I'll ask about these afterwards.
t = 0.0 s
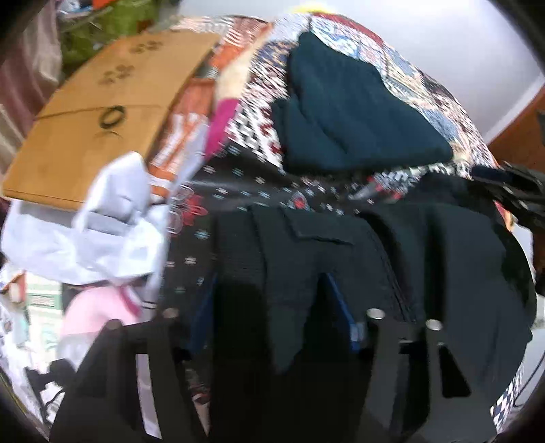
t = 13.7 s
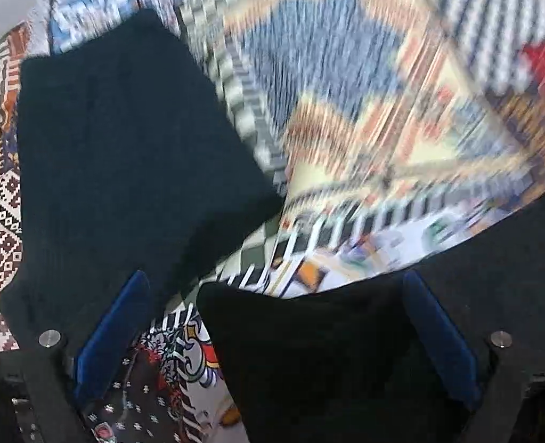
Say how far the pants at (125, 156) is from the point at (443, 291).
21.9 centimetres
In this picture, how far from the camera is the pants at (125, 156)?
22.1 centimetres
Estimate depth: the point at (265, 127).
19.5 centimetres
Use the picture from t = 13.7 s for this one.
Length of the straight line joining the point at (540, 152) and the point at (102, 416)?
37.8 centimetres
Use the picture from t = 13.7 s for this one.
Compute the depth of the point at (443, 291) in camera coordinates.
9.1 centimetres
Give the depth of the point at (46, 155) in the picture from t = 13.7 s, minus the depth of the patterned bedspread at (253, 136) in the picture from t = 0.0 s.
6.5 centimetres
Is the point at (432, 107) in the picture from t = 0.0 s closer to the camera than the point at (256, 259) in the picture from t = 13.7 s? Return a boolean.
false
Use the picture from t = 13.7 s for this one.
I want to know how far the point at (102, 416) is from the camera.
19.5 centimetres
